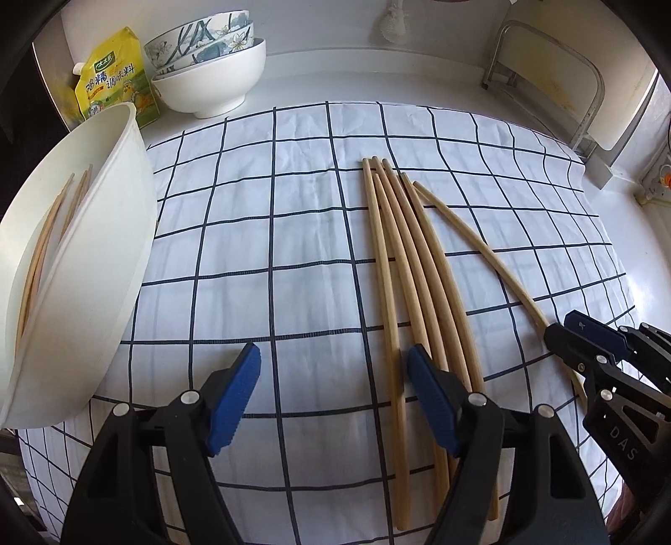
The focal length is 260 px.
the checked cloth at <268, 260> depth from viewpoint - 14 cm.
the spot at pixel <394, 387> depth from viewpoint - 11 cm.
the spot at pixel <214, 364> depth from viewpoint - 12 cm.
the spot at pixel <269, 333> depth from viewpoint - 13 cm.
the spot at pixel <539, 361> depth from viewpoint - 12 cm.
